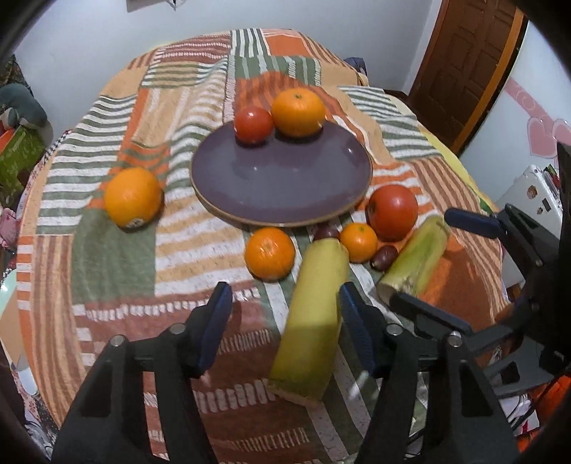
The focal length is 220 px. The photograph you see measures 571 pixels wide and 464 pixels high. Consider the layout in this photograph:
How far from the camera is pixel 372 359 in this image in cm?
6.3

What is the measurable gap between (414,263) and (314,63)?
491 millimetres

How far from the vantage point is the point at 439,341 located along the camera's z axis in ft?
0.210

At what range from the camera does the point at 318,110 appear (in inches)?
8.94

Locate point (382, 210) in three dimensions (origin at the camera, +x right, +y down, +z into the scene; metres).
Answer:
(0.081, -0.016, 0.173)

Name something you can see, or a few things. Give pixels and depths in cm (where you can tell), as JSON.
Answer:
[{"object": "large tomato", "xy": [393, 212], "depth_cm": 16.8}, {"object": "wooden door", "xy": [468, 64]}, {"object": "small tomato", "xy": [252, 124], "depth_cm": 22.2}, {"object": "purple plate", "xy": [282, 181], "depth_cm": 21.7}, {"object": "patchwork striped cloth", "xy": [107, 267], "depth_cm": 14.7}, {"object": "orange", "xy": [298, 111], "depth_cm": 22.0}]

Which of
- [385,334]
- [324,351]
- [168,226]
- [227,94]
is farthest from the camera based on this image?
[227,94]

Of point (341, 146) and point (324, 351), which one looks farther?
point (341, 146)

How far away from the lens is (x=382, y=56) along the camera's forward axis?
1.276 meters

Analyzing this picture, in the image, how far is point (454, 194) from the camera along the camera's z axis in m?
0.240

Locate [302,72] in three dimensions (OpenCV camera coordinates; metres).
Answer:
(0.036, -0.345, 0.389)

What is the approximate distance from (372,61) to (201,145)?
1884mm

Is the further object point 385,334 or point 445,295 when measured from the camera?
point 445,295

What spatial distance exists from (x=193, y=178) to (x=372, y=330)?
0.192 meters

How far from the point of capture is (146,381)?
10.3 cm

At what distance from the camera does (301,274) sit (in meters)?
0.150

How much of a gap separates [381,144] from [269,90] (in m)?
0.215

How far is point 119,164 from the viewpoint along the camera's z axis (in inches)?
7.93
